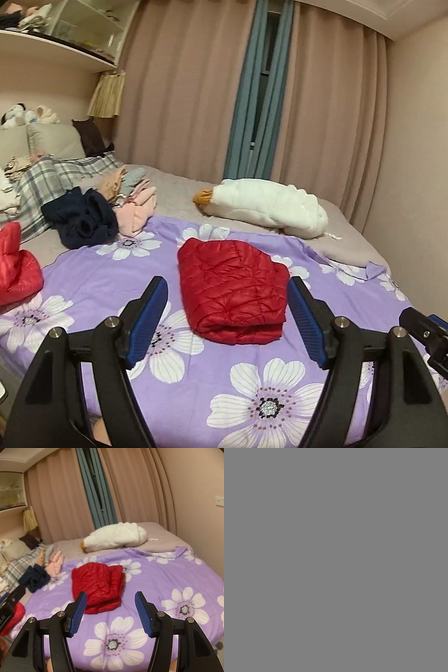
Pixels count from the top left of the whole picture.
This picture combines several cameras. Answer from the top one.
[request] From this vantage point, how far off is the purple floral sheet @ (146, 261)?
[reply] 646 mm
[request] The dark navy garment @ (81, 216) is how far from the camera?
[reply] 634 mm
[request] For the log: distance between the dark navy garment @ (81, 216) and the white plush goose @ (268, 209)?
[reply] 719 mm
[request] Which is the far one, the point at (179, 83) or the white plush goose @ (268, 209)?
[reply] the point at (179, 83)
